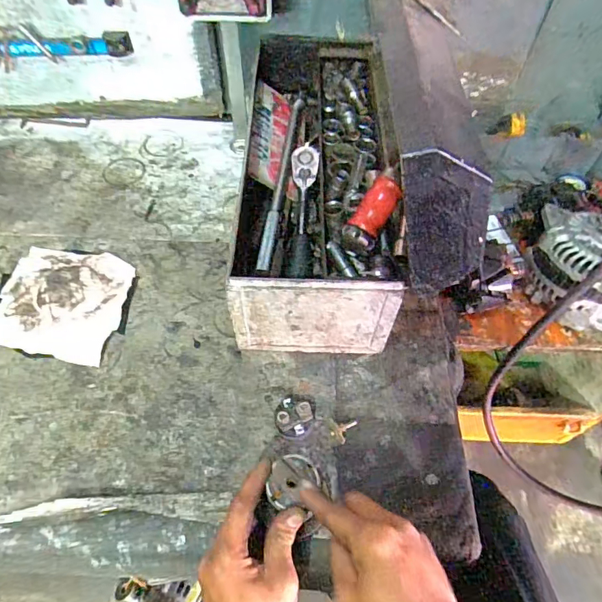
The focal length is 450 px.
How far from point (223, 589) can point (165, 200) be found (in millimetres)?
563

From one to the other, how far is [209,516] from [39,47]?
2.474 ft

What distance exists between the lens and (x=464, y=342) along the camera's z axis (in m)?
0.674

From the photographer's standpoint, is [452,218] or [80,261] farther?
[80,261]

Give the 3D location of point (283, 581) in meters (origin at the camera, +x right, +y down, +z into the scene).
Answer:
(-0.014, 0.231, 0.372)

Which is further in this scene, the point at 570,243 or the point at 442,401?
the point at 570,243

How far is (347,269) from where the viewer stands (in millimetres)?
513

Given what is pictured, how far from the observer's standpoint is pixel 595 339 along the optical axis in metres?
0.687

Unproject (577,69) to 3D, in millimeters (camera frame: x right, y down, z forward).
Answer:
(497, -418, 813)

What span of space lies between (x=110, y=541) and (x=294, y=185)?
1.599 feet

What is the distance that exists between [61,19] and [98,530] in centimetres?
73.5

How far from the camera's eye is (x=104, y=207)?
0.721 m

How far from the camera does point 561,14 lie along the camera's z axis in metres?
0.742

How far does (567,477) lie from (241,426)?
2.984 ft

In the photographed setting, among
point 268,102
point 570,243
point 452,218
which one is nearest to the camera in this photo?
point 452,218

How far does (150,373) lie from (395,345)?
312 millimetres

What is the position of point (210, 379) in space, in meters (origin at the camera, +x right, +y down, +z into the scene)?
(-0.112, 0.097, 0.559)

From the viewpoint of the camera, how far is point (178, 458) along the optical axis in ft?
1.663

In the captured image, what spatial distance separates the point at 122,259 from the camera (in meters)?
0.655

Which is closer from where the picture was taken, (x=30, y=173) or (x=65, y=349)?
(x=65, y=349)

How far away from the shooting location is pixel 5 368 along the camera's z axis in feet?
1.853

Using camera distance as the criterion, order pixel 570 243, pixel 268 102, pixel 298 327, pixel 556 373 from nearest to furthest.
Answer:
1. pixel 298 327
2. pixel 570 243
3. pixel 268 102
4. pixel 556 373

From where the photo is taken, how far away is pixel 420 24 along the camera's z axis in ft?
1.398
